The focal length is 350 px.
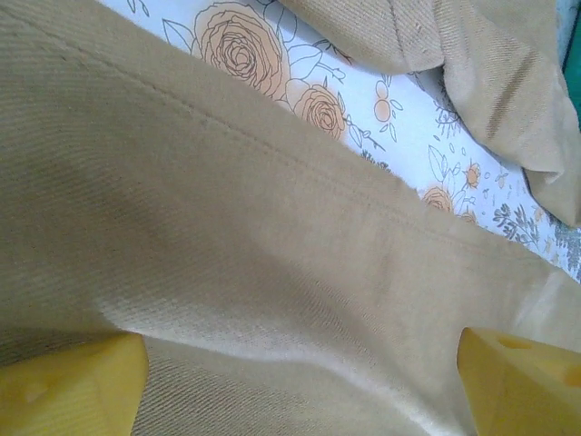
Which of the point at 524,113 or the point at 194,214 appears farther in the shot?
the point at 524,113

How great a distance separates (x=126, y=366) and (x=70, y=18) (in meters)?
0.086

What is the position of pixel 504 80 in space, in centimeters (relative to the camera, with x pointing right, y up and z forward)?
(13.1, 8.6, 21.8)

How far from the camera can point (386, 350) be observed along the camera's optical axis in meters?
0.173

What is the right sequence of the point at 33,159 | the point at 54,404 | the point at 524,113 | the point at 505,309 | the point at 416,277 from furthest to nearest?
the point at 505,309 → the point at 524,113 → the point at 416,277 → the point at 33,159 → the point at 54,404

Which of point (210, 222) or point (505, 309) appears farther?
point (505, 309)

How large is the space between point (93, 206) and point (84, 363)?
0.038 meters

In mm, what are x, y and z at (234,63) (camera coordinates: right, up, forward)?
(-21, 55, 124)

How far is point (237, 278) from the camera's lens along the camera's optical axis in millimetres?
114

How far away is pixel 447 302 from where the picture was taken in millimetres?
223

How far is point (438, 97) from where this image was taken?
208 mm

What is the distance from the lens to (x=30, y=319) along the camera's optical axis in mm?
84

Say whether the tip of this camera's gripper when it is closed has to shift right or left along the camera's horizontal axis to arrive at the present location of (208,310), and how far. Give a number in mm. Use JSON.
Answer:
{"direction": "left", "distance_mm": 28}

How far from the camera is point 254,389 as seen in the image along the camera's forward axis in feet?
0.421

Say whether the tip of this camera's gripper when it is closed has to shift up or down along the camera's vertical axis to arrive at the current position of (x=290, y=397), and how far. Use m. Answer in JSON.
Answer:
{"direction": "down", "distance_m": 0.036}

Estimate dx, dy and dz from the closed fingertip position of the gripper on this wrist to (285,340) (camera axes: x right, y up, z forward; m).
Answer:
(-0.005, -0.010, 0.034)

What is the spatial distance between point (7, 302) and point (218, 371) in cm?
6.5

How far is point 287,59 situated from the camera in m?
0.139

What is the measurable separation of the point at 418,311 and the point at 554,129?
0.576 ft

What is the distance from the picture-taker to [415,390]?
0.623 ft

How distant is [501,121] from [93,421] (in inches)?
10.26

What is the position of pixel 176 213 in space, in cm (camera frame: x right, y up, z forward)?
(-3.4, 0.2, 10.4)

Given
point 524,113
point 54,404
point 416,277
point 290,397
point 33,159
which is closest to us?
point 54,404

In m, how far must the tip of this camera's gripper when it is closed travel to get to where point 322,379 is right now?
0.064

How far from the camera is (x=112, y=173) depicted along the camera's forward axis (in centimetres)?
9.3
